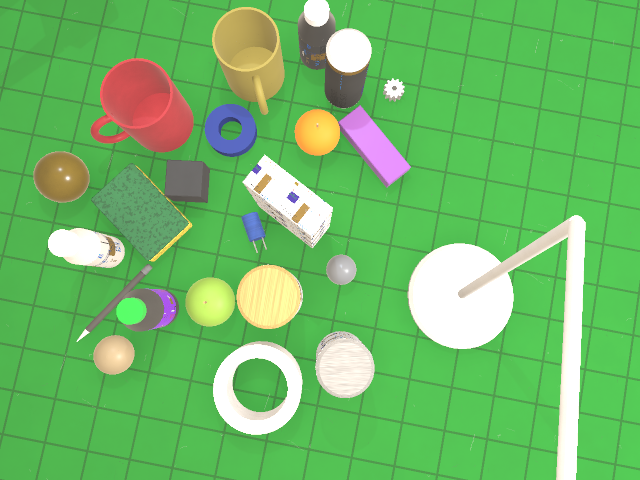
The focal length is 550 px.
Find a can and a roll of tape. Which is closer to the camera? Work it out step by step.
Can: at (344, 365), depth ≈ 61.4 cm
Roll of tape: at (227, 116), depth ≈ 74.6 cm
Depths: 61.4 < 74.6
Closer to the camera: can
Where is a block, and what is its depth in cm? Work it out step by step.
Pixel: (373, 146)
Endpoints: (348, 115), (398, 177)
Apparent size = √((398 − 348)² + (177 − 115)²) = 80 px
Actual size ≈ 10.8 cm
Distance = focal length × actual size ÷ apparent size = 550 × 10.8 ÷ 80 = 74.2 cm
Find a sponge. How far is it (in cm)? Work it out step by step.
Pixel: (141, 212)
Endpoints: (112, 180), (171, 245)
Apparent size = √((171 − 112)² + (245 − 180)²) = 88 px
Actual size ≈ 11.7 cm
Distance = focal length × actual size ÷ apparent size = 550 × 11.7 ÷ 88 = 73.1 cm
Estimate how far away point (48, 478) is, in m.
0.719
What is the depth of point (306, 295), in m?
0.743
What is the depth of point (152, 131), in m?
0.669
